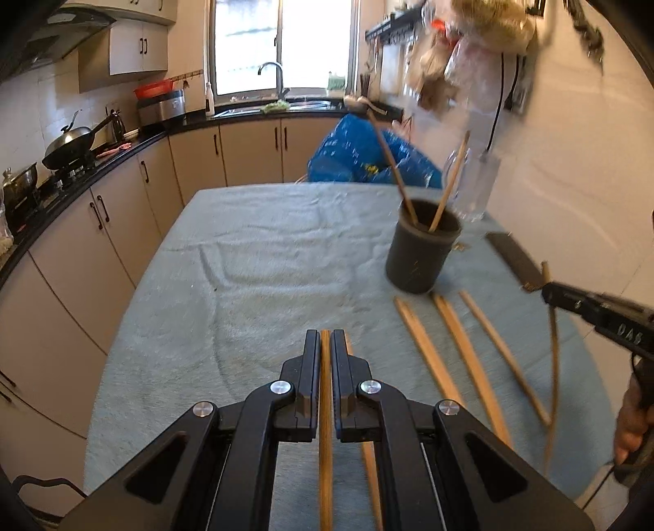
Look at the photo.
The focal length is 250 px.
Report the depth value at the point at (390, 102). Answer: 1.347 m.
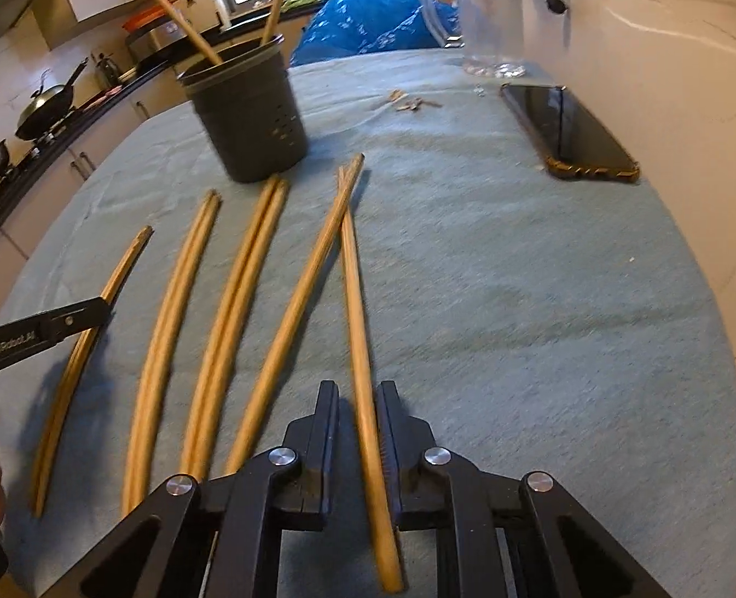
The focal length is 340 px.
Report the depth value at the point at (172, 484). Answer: 0.061 m.
